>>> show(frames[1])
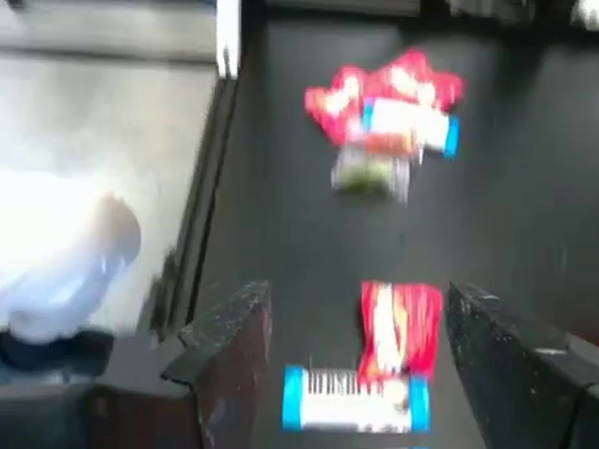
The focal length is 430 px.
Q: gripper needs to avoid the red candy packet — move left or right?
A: Left
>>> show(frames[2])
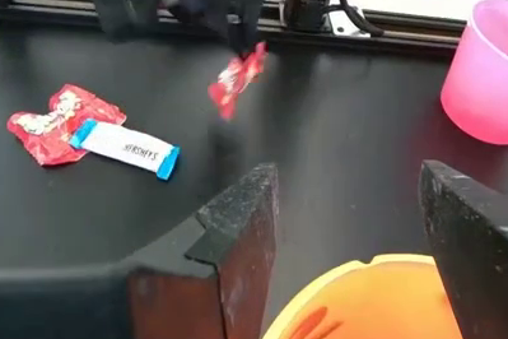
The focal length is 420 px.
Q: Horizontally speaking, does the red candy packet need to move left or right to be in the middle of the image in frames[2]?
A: Right
